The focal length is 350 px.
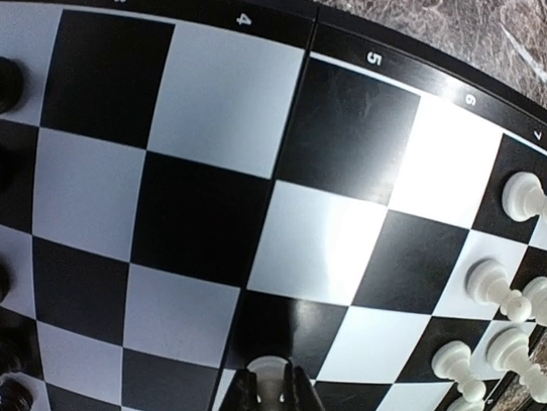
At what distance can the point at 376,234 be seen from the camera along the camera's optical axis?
0.093m

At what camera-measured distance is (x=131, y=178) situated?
0.269 ft

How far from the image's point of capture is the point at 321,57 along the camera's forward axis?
0.255 feet

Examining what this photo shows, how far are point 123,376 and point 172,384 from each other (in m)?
0.017

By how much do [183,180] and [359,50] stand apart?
5.4 centimetres

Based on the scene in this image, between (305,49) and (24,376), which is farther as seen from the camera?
(24,376)

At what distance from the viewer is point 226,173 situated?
0.084m

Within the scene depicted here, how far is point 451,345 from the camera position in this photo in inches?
4.23

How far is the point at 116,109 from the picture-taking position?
0.252ft

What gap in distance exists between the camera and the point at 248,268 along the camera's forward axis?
9.2cm

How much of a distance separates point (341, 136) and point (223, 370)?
0.080 m

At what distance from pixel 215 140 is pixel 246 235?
0.026 metres

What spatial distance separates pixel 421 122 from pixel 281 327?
0.231ft

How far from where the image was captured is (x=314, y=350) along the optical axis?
10.3 cm

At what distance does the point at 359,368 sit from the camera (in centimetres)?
10.8

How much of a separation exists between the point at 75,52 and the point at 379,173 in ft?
0.278

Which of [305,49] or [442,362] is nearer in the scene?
[305,49]

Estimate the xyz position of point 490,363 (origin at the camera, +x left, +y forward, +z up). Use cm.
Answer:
(-8.9, 11.2, -6.4)

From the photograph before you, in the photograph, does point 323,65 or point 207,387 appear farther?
point 207,387

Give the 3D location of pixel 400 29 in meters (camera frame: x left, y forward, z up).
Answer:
(-0.039, 0.092, 0.053)

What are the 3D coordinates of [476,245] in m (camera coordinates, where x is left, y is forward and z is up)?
(-0.066, 0.098, -0.013)
